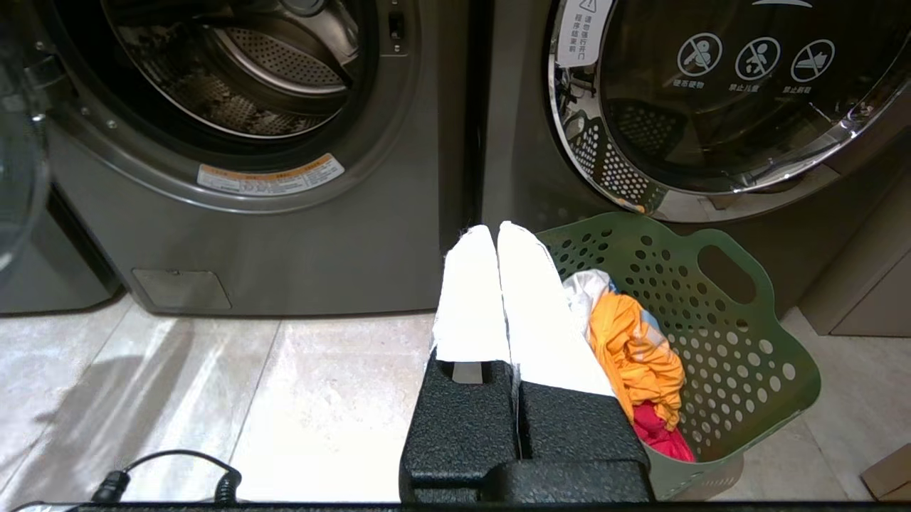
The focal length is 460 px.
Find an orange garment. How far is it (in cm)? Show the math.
Location: (637, 358)
Edges: (604, 294), (674, 428)
Span in pixels = √((674 - 604)² + (428 - 294)²) = 151 px
True span ≈ 26.0 cm
Distance from the camera = focal length × true span / span in pixels = 460 × 26.0 / 151 = 79.2 cm
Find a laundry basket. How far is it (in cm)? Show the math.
Location: (751, 386)
Edges: (639, 216), (744, 450)
Span in pixels = √((744 - 639)² + (450 - 216)²) = 256 px
True span ≈ 37.1 cm
Distance from the camera = focal length × true span / span in pixels = 460 × 37.1 / 256 = 66.7 cm
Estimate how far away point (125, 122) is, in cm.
67.0
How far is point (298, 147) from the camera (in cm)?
72.9
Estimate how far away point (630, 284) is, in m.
0.798
